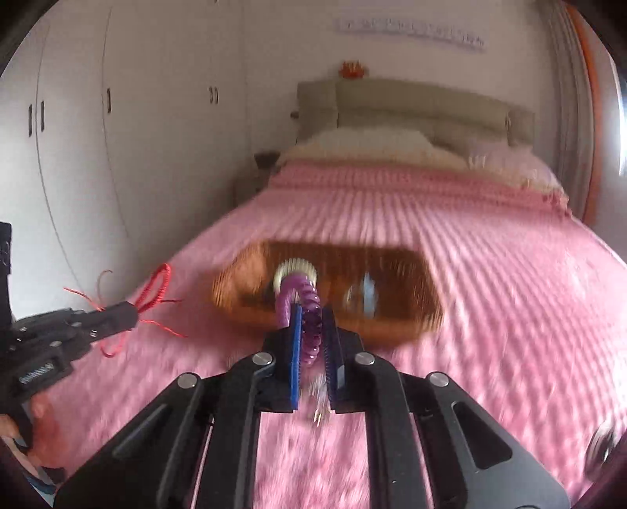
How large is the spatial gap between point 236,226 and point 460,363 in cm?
58.3

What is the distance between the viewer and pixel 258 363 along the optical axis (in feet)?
0.257

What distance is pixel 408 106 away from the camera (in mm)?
1322

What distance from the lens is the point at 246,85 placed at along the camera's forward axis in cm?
162.1

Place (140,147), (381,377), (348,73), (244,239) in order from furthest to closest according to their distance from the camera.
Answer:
(348,73) > (140,147) > (244,239) > (381,377)

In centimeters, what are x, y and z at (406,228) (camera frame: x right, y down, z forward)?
(23.6, -6.7, 57.7)

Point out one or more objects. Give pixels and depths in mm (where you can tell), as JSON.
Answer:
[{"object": "purple spiral bracelet", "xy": [309, 309]}, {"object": "basket", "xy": [408, 313], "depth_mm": 306}, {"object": "red bracelet", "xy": [158, 287]}]

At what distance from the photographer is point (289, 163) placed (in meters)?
1.135

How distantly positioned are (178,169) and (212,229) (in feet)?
2.829

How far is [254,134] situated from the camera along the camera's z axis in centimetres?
183.4

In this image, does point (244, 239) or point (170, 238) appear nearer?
point (244, 239)

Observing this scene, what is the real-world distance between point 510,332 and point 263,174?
5.963 feet

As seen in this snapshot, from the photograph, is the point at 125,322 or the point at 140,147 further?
the point at 140,147

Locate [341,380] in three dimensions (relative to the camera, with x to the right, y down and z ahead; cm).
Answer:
(1.0, 4.4, 7.5)

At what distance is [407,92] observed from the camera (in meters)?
1.289

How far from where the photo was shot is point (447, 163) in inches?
38.18

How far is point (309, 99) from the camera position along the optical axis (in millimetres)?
1477

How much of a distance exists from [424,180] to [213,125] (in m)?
1.381
